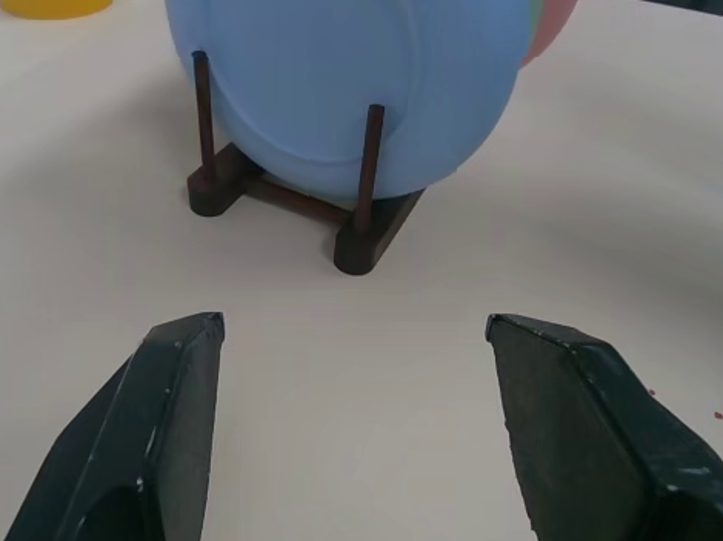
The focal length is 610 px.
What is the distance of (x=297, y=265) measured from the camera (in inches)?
12.61

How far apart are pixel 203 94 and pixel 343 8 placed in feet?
0.29

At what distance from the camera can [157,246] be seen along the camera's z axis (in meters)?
0.32

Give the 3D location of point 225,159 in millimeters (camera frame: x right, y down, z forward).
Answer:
(-81, -66, 352)

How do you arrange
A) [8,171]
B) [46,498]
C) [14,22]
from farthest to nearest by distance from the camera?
[14,22], [8,171], [46,498]

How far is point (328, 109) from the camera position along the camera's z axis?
0.28m

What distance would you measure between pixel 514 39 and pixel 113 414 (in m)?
0.24

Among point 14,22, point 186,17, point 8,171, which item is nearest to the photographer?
point 186,17

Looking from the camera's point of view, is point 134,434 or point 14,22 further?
point 14,22

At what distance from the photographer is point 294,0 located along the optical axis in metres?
0.26

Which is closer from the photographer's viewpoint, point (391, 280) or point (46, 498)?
point (46, 498)

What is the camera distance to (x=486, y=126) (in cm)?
28.4

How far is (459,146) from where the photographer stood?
0.944ft

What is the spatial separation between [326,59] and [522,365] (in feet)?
0.69

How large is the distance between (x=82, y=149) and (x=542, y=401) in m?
0.36

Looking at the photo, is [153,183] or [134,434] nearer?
[134,434]

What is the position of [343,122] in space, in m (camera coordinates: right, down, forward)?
(-0.009, -0.070, 0.286)

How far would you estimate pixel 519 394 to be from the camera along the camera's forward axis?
0.09 metres

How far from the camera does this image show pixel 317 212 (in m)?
0.35

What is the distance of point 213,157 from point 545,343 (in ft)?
0.90

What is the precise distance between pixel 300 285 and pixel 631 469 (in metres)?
0.25

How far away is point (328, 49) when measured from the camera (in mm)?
265

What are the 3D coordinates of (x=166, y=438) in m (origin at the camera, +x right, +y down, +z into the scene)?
(-0.021, 0.018, 0.064)
